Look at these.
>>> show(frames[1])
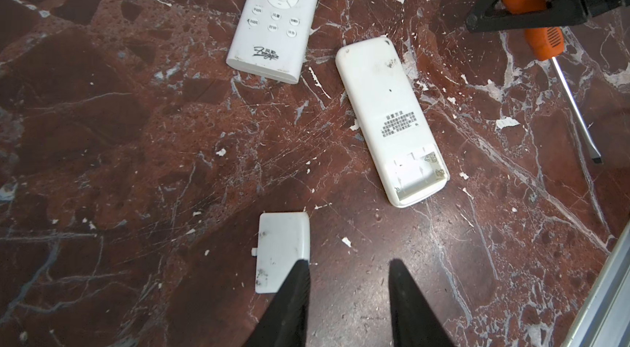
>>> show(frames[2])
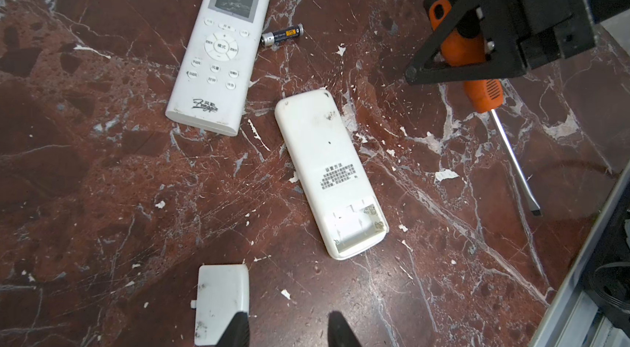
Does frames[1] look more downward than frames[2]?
yes
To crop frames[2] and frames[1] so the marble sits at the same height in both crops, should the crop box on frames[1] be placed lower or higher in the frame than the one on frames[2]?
higher
